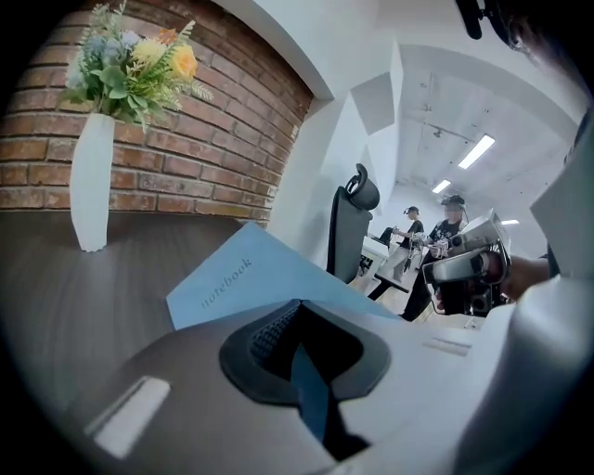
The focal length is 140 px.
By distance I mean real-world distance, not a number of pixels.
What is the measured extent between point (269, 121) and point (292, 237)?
50.0cm

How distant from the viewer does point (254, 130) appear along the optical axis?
0.436 m

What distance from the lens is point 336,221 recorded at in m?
0.482

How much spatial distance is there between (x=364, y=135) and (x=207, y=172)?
2.880 feet

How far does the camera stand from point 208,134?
1.081ft

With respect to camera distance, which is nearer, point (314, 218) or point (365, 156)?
point (314, 218)

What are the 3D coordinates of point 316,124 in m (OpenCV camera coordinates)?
(0.083, -0.506, 0.539)

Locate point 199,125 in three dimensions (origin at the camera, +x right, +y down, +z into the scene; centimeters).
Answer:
(-28.8, -32.2, 29.6)

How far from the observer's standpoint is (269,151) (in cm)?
52.8

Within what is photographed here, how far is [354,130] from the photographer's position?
0.604 metres

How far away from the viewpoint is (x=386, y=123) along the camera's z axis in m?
0.642

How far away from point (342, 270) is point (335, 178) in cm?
43.9

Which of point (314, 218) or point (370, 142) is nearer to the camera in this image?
point (314, 218)

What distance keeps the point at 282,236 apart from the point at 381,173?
5.870 feet

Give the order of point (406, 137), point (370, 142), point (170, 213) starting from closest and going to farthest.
point (170, 213)
point (370, 142)
point (406, 137)

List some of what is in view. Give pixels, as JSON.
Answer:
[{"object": "blue cover", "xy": [244, 276]}, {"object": "vase", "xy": [90, 185]}]

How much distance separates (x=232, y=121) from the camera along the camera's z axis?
362 mm

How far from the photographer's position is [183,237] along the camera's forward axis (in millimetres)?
266
